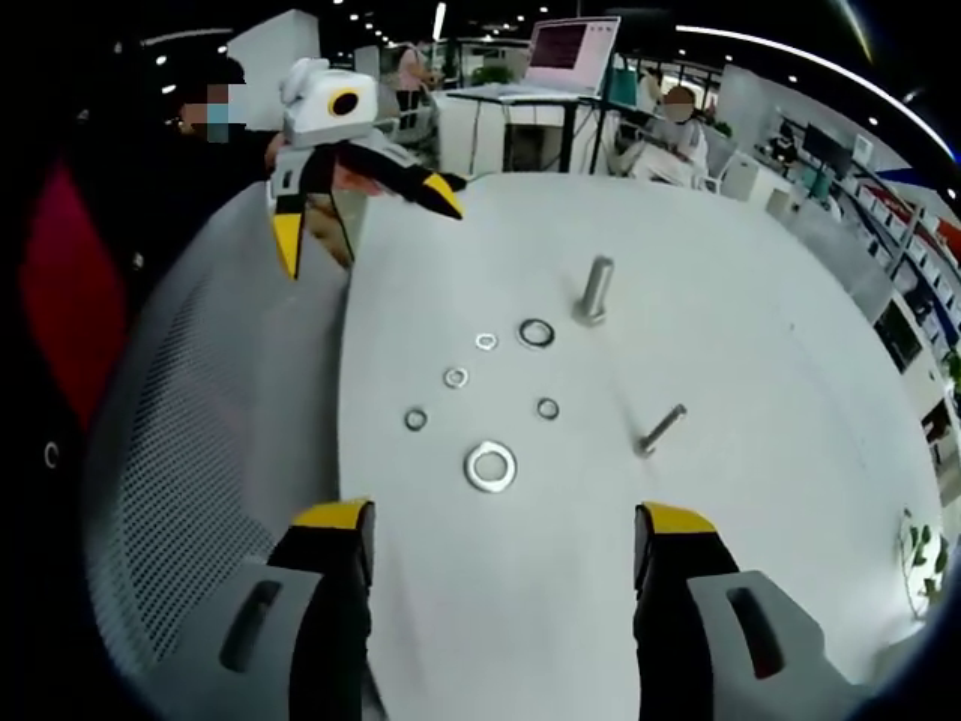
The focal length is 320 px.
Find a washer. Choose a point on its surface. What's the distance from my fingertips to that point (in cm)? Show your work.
Where the fingertips would meet: pixel (501, 513), depth ≈ 12.5 cm
Washer: pixel (488, 449), depth ≈ 21.4 cm
Forward = object depth - fingertip depth = 21.4 - 12.5 = 8.9 cm
Right of the fingertips ≈ -0.6 cm
Down from the fingertips ≈ -0.5 cm
Straight-line distance = √(forward² + right² + down²) = √(8.9² + (-0.6)² + (-0.5)²) = 8.9 cm
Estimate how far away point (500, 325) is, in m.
0.28
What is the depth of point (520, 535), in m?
0.18
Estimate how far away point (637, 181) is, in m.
0.58
